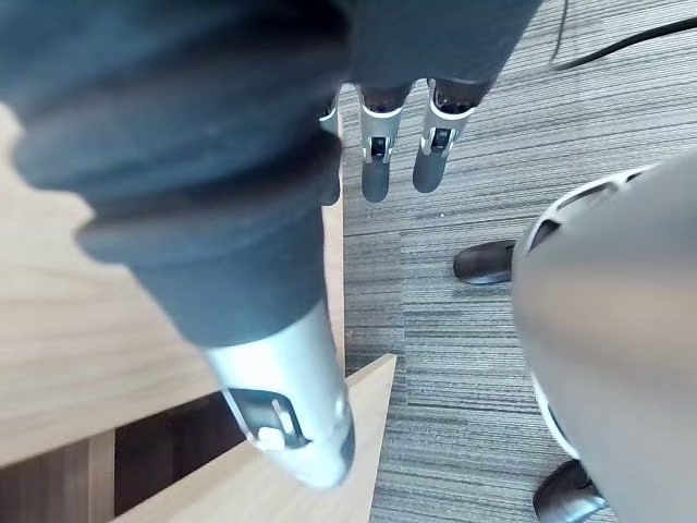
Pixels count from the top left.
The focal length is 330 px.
**Question:** I need to know if the spot at pixel (439, 71) is closer than 30 mm to the camera. Format: JSON
**Answer:** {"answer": false}

**Question:** How far does the camera sit from the spot at pixel (506, 161)? I need it in mm. Format: JSON
**Answer:** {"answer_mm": 570}

**Question:** Calculate the distance from the spot at pixel (508, 487) to the spot at pixel (389, 209). I need it in mm. Format: JSON
**Answer:** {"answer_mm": 517}

**Question:** How far do you reckon the spot at pixel (439, 71) is from the spot at pixel (543, 145)? I need it in mm. Format: JSON
**Answer:** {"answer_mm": 598}

